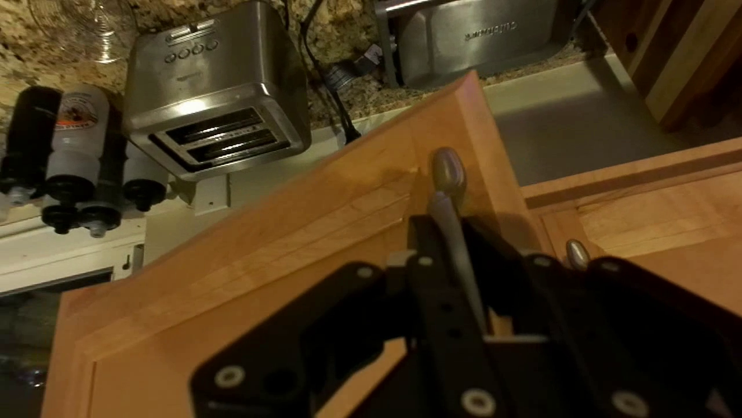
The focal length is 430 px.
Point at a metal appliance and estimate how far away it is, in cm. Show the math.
Position in the image: (217, 108)
Opposite edges: (189, 23), (236, 169)
Span in pixels = sqrt((236 - 189)^2 + (169 - 23)^2) = 153 px
True span: about 24.1 cm
Distance from the camera = focal length * true span / span in pixels = 430 * 24.1 / 153 = 67.7 cm
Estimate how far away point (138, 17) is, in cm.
66.9
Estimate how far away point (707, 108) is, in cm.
57.4
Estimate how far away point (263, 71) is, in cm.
61.2
